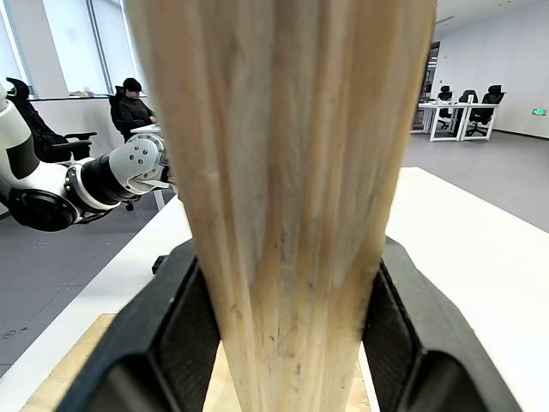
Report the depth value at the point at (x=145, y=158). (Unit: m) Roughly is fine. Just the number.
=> 0.30
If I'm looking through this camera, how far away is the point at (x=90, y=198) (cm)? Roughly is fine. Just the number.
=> 34
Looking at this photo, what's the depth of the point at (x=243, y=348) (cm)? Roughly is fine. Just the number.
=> 8
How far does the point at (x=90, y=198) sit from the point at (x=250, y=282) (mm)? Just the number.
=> 367
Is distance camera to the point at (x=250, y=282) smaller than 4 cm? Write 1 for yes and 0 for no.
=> 0
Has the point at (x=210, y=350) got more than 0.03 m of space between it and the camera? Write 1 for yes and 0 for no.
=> 1
